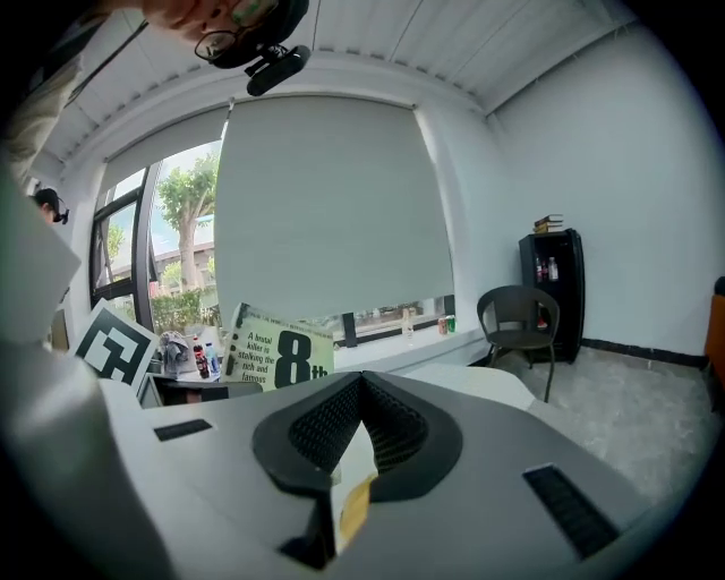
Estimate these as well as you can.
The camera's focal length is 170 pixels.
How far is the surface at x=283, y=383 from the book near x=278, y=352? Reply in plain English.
About 4.4 centimetres, straight-line.
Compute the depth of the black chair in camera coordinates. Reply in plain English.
98.3 centimetres from the camera.
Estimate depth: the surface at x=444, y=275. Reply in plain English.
That's 130.7 centimetres.
